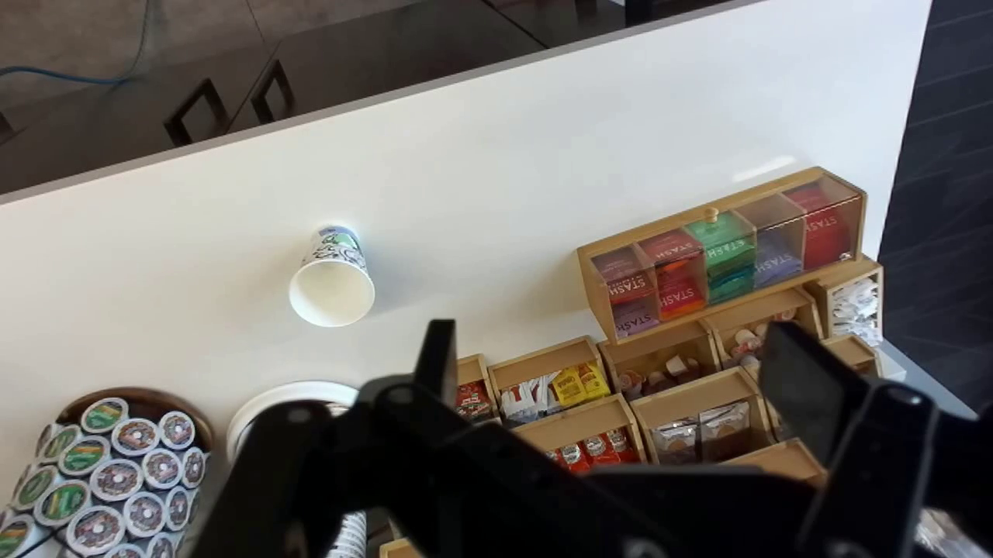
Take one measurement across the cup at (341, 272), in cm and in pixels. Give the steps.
Actual span ≈ 10.3 cm
Edge pixels: (314, 324), (358, 242)
Span in the image = √((358 - 314)² + (324 - 242)²) = 93 px
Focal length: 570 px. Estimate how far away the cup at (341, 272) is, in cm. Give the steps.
Distance = focal length · actual span / span in the image = 570 · 10.3 / 93 = 63.1 cm
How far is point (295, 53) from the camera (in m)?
1.052
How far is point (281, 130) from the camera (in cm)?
62.3
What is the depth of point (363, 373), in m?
0.833
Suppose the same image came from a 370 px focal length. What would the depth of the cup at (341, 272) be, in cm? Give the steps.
Distance = focal length · actual span / span in the image = 370 · 10.3 / 93 = 41.0 cm
